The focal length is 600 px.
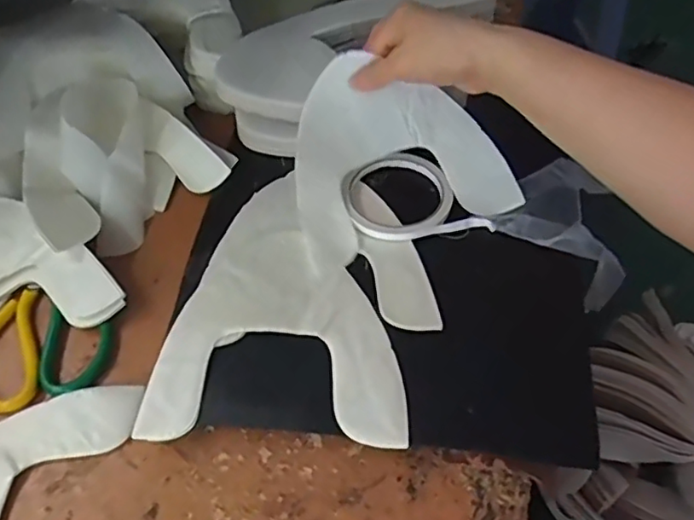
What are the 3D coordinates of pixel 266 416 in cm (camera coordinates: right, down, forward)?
(-5.6, 10.8, 41.4)

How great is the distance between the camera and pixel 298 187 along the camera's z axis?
1.626 feet

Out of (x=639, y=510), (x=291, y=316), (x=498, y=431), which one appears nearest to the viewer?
(x=498, y=431)

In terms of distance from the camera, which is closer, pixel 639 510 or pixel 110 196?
pixel 110 196

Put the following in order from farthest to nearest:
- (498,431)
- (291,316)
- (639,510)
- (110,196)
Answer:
(639,510) > (110,196) > (291,316) > (498,431)

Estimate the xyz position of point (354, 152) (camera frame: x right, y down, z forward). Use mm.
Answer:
(6, -91, 502)

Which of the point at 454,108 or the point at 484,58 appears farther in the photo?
the point at 454,108

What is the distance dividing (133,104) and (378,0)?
25.3 centimetres

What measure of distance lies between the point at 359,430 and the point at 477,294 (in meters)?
0.134

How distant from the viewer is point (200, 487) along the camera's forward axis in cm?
40.7

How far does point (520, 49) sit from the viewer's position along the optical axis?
0.395 meters

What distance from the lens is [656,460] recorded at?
921mm

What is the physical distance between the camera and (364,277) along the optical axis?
0.466m

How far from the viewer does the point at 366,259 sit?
47.2 centimetres

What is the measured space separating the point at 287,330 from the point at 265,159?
0.588 feet

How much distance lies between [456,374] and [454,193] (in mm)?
162

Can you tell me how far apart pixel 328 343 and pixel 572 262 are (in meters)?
0.200

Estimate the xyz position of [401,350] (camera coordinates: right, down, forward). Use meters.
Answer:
(0.039, 0.065, 0.428)

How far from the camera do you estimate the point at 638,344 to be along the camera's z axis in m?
1.007

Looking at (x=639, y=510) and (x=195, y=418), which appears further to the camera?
(x=639, y=510)

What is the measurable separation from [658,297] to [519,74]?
2.785 ft

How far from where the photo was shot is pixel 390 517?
0.389m

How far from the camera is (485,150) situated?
1.610 ft
